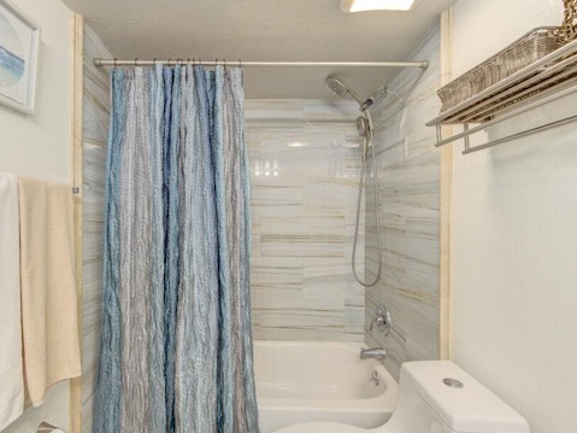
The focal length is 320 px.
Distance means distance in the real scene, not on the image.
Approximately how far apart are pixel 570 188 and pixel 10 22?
157 cm

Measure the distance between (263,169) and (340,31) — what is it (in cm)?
111

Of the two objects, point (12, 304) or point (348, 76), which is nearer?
point (12, 304)

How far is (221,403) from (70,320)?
720 mm

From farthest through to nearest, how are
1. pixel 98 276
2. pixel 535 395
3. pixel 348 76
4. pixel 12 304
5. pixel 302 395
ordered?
pixel 302 395 → pixel 348 76 → pixel 98 276 → pixel 535 395 → pixel 12 304

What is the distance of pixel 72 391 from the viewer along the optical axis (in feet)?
3.91

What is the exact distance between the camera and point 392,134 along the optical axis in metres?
1.94

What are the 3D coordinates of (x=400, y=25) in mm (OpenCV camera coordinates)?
(476, -833, 1444)

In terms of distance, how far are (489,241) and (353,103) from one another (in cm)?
154

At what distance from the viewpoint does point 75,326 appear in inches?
39.4

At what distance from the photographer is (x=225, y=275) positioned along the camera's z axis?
1315 mm

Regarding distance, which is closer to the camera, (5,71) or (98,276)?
(5,71)

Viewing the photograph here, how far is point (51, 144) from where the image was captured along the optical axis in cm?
108

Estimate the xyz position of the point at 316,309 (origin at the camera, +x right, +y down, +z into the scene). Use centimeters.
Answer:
(18, 68, 241)

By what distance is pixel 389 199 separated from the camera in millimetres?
1970

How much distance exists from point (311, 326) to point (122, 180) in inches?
67.8

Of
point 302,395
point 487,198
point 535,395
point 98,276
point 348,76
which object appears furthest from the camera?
point 302,395

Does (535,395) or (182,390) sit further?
(182,390)

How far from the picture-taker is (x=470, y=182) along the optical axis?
126cm

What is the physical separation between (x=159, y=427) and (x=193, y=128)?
1.26 m

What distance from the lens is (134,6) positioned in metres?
1.17

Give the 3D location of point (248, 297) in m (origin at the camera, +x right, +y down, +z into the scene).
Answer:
(-0.18, 0.35, 1.37)

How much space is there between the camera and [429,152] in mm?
1514
